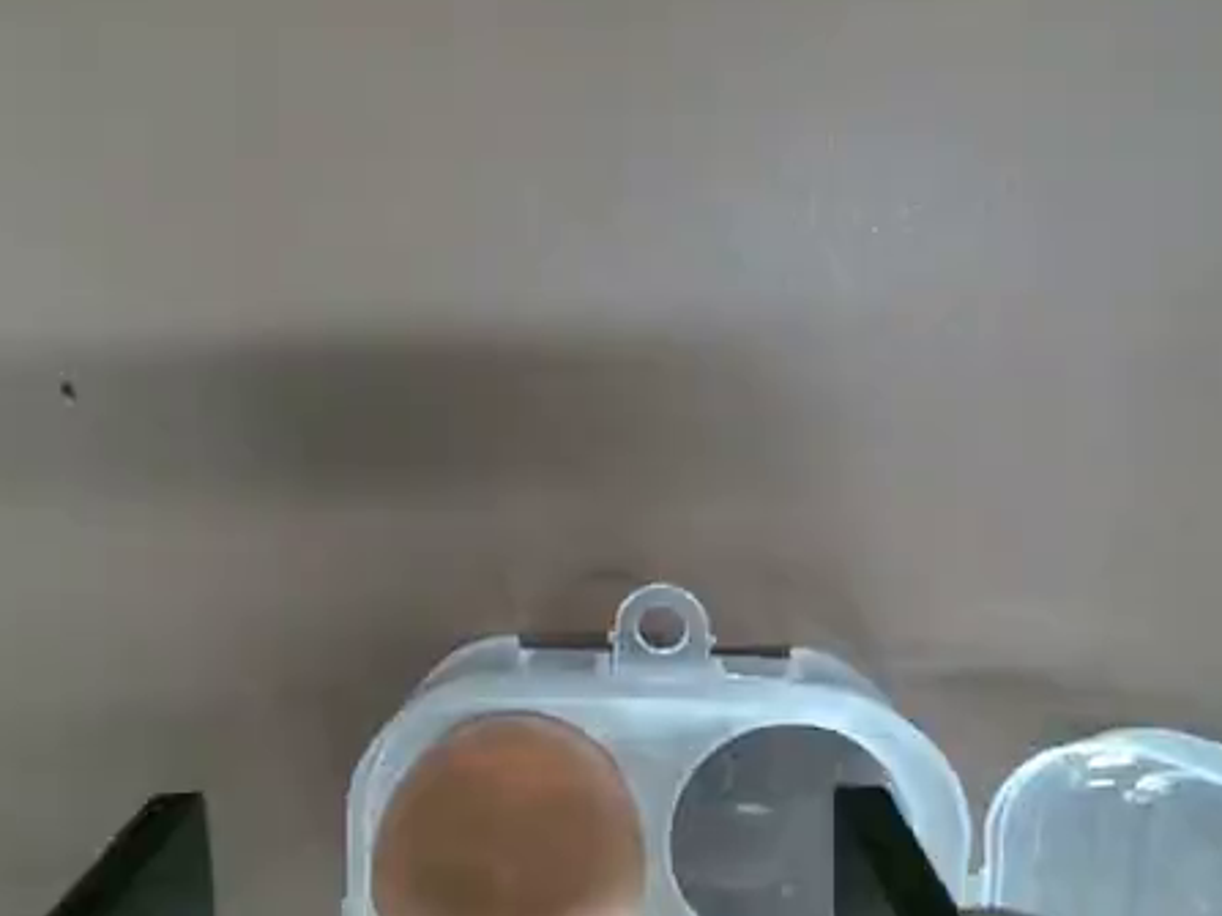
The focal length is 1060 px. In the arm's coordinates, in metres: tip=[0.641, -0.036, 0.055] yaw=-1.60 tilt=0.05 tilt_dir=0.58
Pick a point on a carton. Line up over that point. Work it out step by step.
Carton: at (657, 818)
Spot straight below the gripper: (535, 771)
Gap right in the picture ≈ 0.019 m
Gap up in the picture ≈ -0.014 m
Picture right, in the arm's axes = (cos(yaw), sin(yaw)) = (cos(-1.60), sin(-1.60)) = (-0.029, -1.000)
Picture up, in the arm's axes = (-sin(yaw), cos(yaw)) = (1.000, -0.029)
Move = gap right × picture right + gap up × picture up = 0.019 × (-0.029, -1.000) + (-0.014) × (1.000, -0.029) = (-0.015, -0.019) m
Goal = tip + move = (0.641, -0.036) + (-0.015, -0.019) = (0.626, -0.055) m
Distance to move = √((-0.015)² + (-0.019)²) = 0.024 m
Lined up to begin with (within 0.02 m)? 0.024 ≥ 0.02, so no
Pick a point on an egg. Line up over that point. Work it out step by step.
Egg: at (507, 859)
Spot straight below the gripper: (535, 771)
Gap right in the picture ≈ -0.004 m
Gap up in the picture ≈ -0.011 m
Picture right, in the arm's axes = (cos(yaw), sin(yaw)) = (cos(-1.60), sin(-1.60)) = (-0.029, -1.000)
Picture up, in the arm's axes = (-sin(yaw), cos(yaw)) = (1.000, -0.029)
Move = gap right × picture right + gap up × picture up = -0.004 × (-0.029, -1.000) + (-0.011) × (1.000, -0.029) = (-0.011, 0.004) m
Goal = tip + move = (0.641, -0.036) + (-0.011, 0.004) = (0.630, -0.032) m
Distance to move = √((-0.011)² + 0.004²) = 0.012 m
Lined up to begin with (within 0.02 m)? 0.012 < 0.02, so yes
